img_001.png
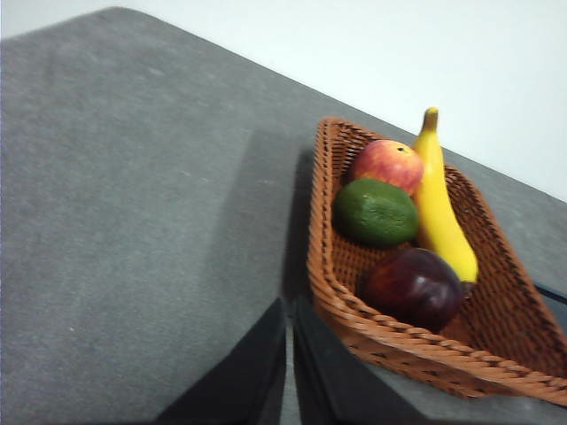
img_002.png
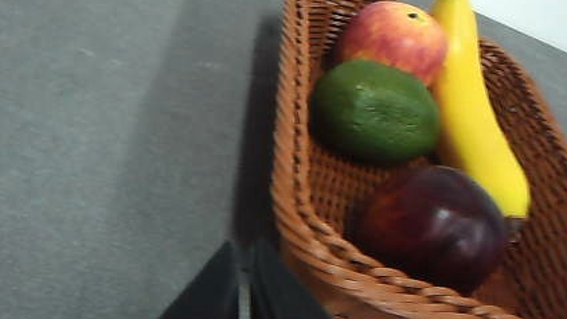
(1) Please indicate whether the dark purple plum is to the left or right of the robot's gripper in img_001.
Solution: right
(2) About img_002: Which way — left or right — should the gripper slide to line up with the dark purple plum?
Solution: right
